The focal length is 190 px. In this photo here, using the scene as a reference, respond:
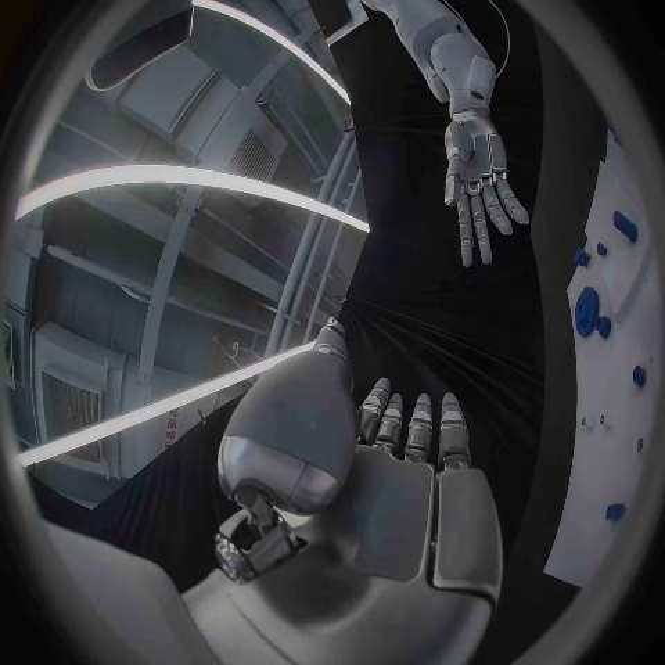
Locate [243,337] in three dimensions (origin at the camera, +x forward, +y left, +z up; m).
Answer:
(2.374, 1.243, -0.052)

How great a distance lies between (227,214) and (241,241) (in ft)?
1.095

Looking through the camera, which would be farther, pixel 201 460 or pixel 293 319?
pixel 293 319

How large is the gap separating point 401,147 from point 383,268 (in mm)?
741

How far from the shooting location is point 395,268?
127.6cm

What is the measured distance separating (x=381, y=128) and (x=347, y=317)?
47.34 inches

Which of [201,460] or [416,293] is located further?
[416,293]

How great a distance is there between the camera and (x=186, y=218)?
143.4cm

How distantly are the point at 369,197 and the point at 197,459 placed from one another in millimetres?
1773

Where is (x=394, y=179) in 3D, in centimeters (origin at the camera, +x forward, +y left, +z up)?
(116.8, -44.7, 91.2)

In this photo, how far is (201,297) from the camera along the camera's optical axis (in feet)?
6.313

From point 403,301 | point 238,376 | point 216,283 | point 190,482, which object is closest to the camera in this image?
point 190,482

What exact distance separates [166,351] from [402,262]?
273.2 cm

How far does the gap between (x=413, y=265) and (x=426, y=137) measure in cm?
72.2

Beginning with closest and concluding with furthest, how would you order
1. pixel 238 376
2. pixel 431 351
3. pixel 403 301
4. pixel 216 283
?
pixel 431 351 → pixel 403 301 → pixel 238 376 → pixel 216 283

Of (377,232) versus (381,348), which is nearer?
(381,348)

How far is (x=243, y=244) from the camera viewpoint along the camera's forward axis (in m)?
2.079

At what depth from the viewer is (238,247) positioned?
207.1 cm

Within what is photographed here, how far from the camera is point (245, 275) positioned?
2153 mm

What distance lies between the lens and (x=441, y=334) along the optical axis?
97.4 cm

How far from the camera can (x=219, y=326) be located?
2.177 meters

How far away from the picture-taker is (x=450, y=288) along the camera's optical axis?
979 mm

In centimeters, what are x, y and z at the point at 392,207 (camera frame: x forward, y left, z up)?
(126.8, -45.1, 77.2)
